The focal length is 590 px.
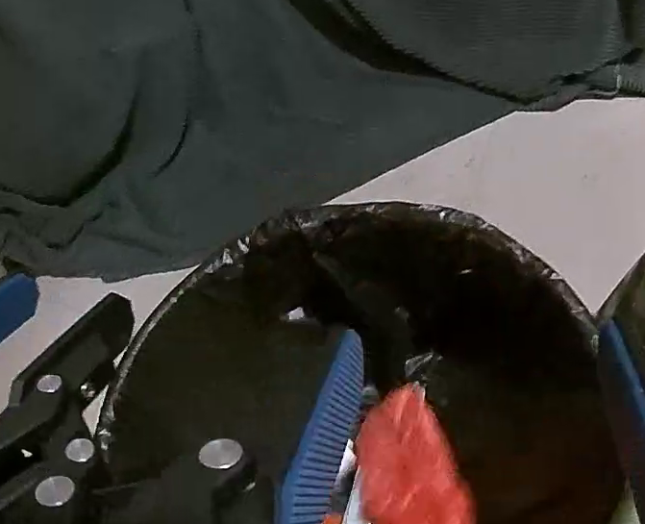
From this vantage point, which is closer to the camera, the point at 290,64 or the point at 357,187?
the point at 357,187

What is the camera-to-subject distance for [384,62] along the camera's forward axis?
4.110 ft

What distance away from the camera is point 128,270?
111.9 cm

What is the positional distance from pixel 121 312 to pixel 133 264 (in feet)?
3.284

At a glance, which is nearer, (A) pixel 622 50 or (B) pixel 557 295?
(B) pixel 557 295

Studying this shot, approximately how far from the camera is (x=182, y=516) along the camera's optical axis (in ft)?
0.239

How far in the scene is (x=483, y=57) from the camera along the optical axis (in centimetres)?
112.7

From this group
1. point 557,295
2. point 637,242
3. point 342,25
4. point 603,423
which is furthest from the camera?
point 342,25

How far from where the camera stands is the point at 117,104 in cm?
123.7

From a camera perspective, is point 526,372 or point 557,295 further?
point 526,372

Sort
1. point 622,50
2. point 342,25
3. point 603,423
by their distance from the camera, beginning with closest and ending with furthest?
point 603,423
point 622,50
point 342,25

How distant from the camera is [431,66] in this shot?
3.931 feet

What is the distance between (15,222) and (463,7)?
1.066 meters

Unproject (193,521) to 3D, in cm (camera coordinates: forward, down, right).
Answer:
(7.2, 3.4, -1.9)

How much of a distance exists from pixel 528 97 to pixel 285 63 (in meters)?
0.544

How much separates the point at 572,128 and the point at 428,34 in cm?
36.7

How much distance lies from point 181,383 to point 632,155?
0.937 m

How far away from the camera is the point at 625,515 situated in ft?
0.386

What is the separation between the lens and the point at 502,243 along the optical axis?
0.833 feet

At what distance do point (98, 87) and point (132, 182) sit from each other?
223 mm

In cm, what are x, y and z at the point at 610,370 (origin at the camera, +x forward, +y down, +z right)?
(9.8, 2.1, 5.2)

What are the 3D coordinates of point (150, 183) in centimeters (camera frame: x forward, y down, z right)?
(125.1, -16.0, -38.3)

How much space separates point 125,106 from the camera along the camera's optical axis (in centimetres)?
124.5
